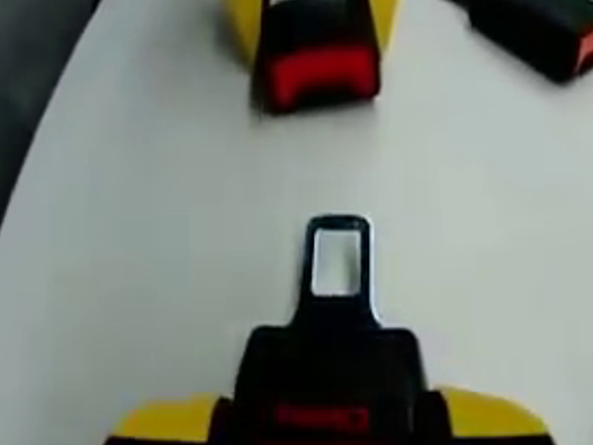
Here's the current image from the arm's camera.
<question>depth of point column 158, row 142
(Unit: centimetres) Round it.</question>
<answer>About 20 centimetres from the camera.</answer>
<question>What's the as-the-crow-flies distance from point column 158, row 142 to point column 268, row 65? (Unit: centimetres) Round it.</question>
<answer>It's about 6 centimetres.</answer>
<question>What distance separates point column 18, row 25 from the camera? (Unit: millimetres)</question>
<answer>About 263 millimetres.</answer>
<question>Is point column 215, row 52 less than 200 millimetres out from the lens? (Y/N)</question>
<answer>N</answer>
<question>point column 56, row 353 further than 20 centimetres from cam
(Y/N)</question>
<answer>N</answer>
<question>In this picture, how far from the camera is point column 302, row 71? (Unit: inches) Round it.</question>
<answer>7 inches.</answer>
